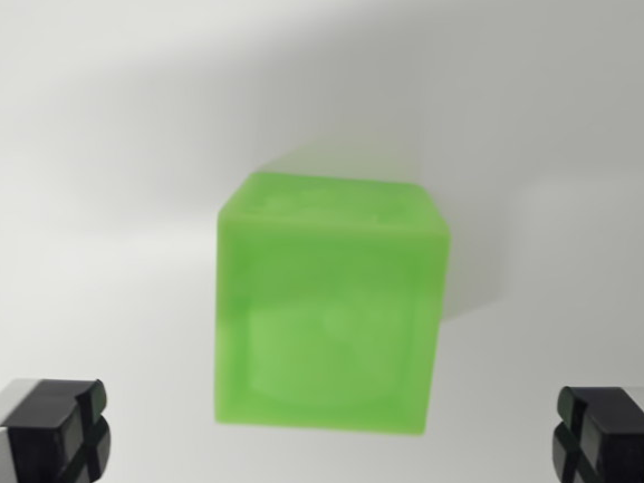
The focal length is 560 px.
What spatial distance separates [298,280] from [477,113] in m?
0.079

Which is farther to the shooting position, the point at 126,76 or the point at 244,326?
the point at 126,76

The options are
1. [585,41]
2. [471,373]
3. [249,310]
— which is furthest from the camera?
[471,373]

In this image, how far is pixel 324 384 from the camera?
0.134 metres

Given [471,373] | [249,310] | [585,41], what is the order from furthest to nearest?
[471,373]
[585,41]
[249,310]

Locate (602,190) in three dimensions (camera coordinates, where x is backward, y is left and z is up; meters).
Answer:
(-0.169, -0.085, 0.016)

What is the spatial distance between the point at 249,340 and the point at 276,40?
0.085 meters

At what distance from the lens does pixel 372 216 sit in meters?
0.132

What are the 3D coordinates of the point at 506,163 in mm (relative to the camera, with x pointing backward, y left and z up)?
(-168, -55, 23)

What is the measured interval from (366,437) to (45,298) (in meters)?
0.116

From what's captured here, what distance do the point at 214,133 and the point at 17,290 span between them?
0.083 m

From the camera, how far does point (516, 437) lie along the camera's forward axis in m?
0.194

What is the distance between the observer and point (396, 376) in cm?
13.4

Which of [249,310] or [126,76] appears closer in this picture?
[249,310]

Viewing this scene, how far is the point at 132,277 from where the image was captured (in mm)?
183

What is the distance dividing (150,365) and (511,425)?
0.409 ft

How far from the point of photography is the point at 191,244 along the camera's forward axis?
0.179m

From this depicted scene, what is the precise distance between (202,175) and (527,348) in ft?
0.388

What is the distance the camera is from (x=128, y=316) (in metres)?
0.186

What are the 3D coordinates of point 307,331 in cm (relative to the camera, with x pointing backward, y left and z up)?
(-13.0, 0.3, -2.1)

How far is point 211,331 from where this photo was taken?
18.7cm

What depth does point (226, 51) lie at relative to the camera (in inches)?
6.40

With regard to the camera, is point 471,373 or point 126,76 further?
point 471,373
